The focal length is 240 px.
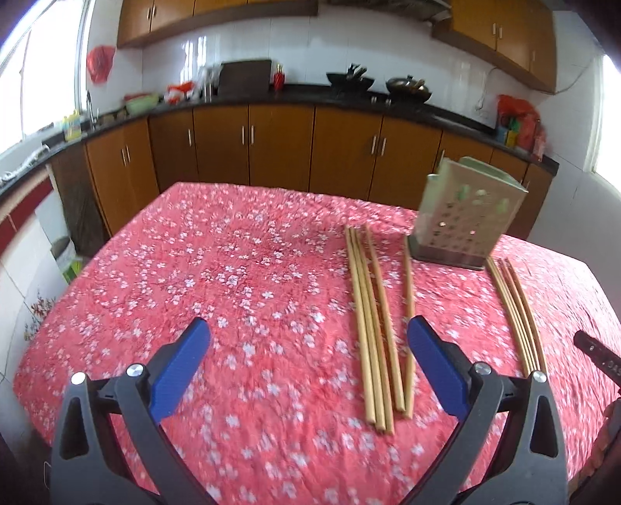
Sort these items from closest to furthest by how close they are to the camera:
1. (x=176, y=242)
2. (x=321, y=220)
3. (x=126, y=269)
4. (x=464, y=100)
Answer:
(x=126, y=269)
(x=176, y=242)
(x=321, y=220)
(x=464, y=100)

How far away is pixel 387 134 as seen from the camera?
3.852ft

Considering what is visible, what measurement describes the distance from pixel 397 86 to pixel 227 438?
1672mm

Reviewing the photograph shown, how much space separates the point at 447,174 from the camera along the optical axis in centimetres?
22.1

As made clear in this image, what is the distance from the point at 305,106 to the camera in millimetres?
1121

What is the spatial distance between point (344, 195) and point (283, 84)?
0.993 m

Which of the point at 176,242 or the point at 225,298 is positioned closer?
the point at 225,298

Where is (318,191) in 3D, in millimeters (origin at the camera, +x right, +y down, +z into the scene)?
(56, -384, 1447)

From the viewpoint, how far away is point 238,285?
245 mm

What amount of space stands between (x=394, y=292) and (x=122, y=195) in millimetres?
1573

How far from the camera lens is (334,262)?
28.7 cm

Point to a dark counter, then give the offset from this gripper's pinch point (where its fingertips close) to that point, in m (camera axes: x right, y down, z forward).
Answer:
[271, 101], offset (-0.211, -0.872, 0.982)

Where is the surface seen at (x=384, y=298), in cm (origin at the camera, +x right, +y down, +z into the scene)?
(7.8, 4.7, 23.8)

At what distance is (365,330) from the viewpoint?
0.681 ft

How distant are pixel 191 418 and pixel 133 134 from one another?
1.656 meters

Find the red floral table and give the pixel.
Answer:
(232, 280)

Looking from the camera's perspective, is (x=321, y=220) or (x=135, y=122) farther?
(x=135, y=122)

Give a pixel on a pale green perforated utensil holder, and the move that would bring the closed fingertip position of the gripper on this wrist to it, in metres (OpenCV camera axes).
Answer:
(464, 217), offset (0.192, -0.080, 0.120)

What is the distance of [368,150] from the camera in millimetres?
1250

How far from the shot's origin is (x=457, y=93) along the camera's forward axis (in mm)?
1315
